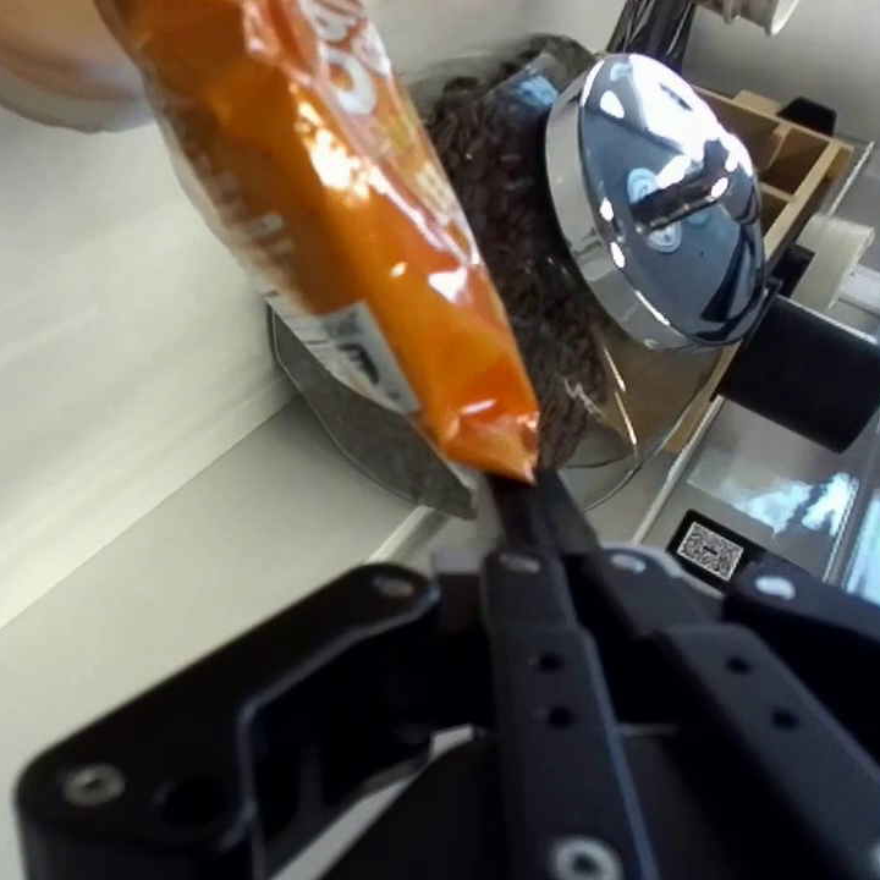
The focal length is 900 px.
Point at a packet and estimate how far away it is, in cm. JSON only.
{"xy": [350, 232], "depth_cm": 13.2}
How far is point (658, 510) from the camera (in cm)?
53.9
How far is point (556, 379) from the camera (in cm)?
40.2
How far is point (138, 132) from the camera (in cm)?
31.0
